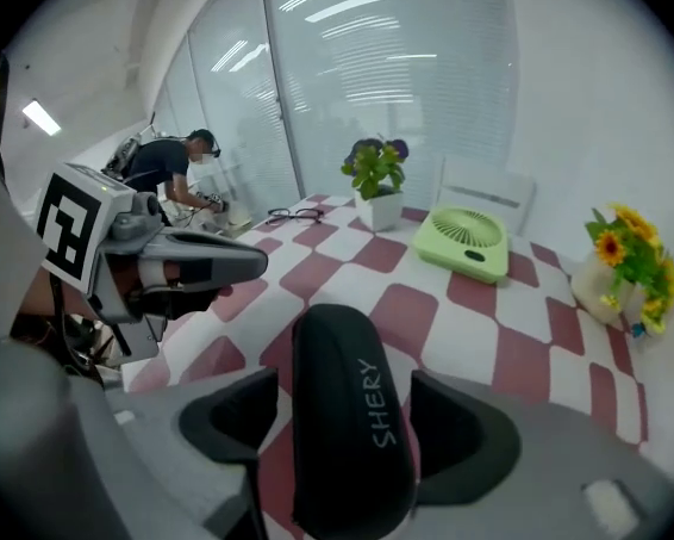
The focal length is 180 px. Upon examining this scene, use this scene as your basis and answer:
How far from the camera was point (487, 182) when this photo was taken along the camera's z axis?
507mm

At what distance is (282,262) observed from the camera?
0.281m

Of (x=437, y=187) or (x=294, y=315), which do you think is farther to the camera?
(x=437, y=187)

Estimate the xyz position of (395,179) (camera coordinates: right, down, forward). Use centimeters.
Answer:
(9.2, -14.5, 26.3)

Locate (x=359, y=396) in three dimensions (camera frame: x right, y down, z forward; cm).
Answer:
(1.3, 7.4, 9.1)

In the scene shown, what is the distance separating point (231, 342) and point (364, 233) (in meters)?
0.262

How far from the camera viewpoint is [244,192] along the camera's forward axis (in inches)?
59.07

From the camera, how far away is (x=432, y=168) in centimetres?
62.5

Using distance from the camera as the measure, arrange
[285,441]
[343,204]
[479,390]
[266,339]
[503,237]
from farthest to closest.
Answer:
[343,204]
[503,237]
[266,339]
[285,441]
[479,390]

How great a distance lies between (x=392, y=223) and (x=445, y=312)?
18.8 centimetres

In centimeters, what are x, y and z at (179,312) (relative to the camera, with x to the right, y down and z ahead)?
(-14.5, 3.7, 13.3)

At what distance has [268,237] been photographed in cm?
35.5

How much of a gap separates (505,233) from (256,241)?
0.443m

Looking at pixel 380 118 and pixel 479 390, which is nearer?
pixel 479 390

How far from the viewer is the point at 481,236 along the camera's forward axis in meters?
0.217

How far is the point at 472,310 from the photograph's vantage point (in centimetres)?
16.7

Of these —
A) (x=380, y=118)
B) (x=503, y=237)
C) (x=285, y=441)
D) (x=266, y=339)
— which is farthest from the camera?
(x=380, y=118)

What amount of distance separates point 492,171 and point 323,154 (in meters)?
0.781

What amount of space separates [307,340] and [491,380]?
0.535 feet

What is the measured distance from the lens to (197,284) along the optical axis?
0.118m

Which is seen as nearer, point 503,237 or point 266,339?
point 266,339

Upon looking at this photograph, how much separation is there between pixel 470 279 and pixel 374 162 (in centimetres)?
21.4

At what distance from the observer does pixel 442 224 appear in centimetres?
24.8
